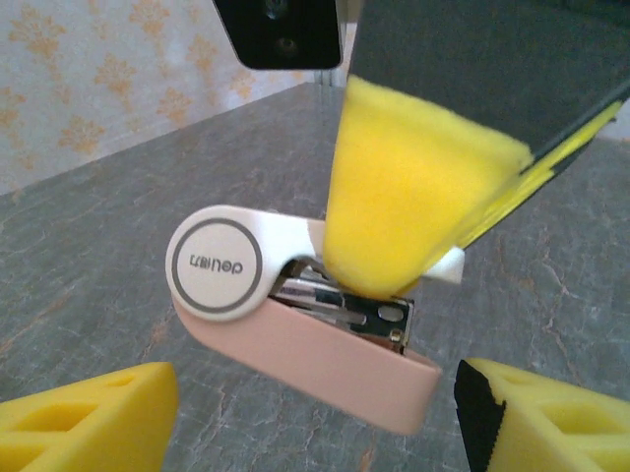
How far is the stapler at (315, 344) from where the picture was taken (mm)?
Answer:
83
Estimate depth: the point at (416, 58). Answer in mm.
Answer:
68
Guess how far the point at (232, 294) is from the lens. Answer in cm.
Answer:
8.4
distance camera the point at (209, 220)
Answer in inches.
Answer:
3.4
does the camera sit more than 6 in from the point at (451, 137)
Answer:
No
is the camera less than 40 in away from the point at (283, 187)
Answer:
Yes
